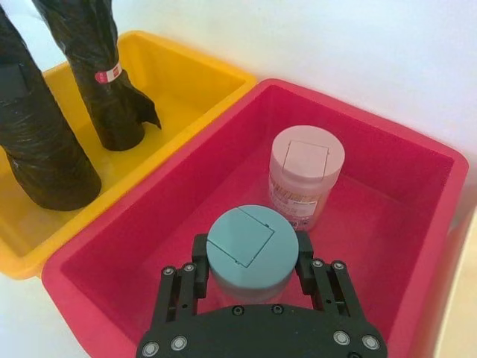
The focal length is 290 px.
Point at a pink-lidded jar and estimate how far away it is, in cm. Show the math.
Position in the image: (305, 168)
Opposite edges: (270, 159), (331, 189)
Size in pixels = √((331 - 270)² + (189 - 159)²) = 68 px
True size ≈ 4.7 cm
Depth = focal length × true size / size in pixels = 290 × 4.7 / 68 = 20.0 cm
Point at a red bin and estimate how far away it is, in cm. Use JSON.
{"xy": [358, 127], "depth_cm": 24.5}
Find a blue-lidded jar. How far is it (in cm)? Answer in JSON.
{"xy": [250, 242], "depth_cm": 15.2}
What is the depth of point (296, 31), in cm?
24.7
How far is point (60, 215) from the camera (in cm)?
25.7
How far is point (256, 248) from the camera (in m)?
0.150
